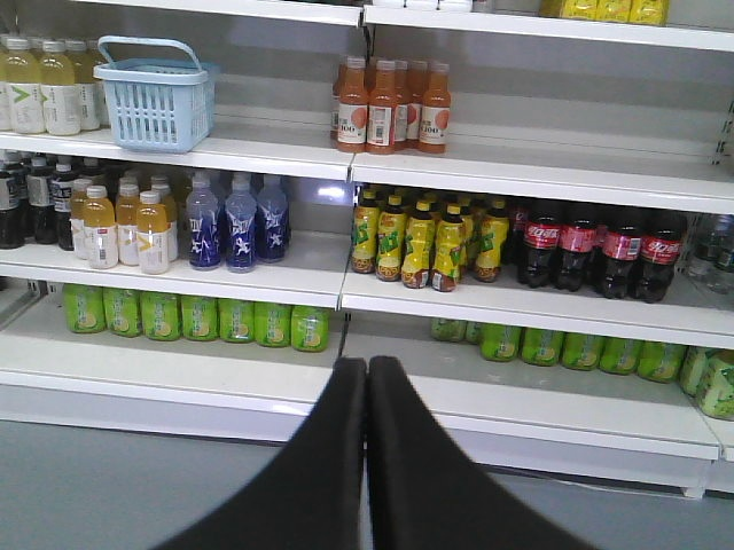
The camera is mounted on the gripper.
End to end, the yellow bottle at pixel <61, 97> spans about 7.2 inches.
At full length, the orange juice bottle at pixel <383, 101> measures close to 7.5 inches.
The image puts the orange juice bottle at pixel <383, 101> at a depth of 48.1 inches.
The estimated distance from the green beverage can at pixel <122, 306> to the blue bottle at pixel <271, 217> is 18.4 inches.
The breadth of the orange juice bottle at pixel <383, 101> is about 2.3 inches.
